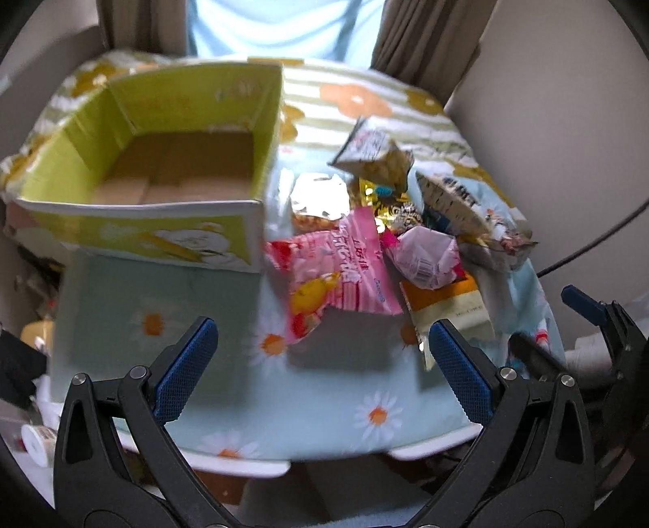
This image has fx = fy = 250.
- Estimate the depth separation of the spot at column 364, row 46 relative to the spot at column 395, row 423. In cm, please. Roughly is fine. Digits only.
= 84
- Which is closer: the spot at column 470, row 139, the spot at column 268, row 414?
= spot at column 268, row 414
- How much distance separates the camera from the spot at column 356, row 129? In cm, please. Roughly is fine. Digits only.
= 35
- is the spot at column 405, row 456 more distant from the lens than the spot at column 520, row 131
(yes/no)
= no
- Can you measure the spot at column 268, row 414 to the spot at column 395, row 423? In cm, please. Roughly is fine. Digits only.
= 14
